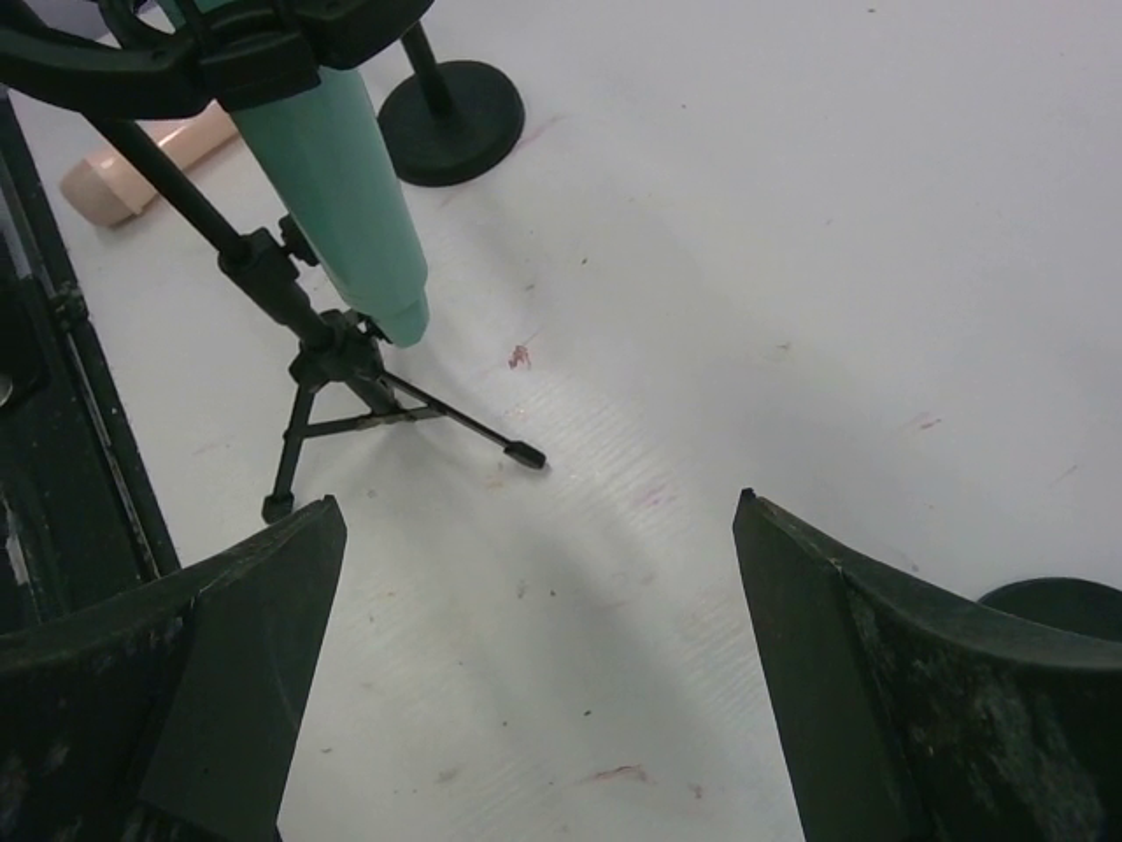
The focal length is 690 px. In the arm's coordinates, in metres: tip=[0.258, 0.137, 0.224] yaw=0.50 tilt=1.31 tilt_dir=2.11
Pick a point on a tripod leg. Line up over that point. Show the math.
Tripod leg: at (283, 495)
Spot straight below the gripper: (622, 645)
Offset right in the picture ≈ -0.185 m
Offset up in the picture ≈ 0.084 m
Picture right, in the arm's axes = (cos(yaw), sin(yaw)) = (cos(0.50), sin(0.50)) = (0.878, 0.479)
Picture up, in the arm's axes = (-sin(yaw), cos(yaw)) = (-0.479, 0.878)
Move = offset right × picture right + offset up × picture up = -0.185 × (0.878, 0.479) + 0.084 × (-0.479, 0.878) = (-0.203, -0.015) m
Target = tip + move = (0.258, 0.137) + (-0.203, -0.015) = (0.055, 0.122) m
Distance to move = √((-0.203)² + (-0.015)²) = 0.204 m
Lined up already (within 0.02 m)? 0.204 ≥ 0.02, so no
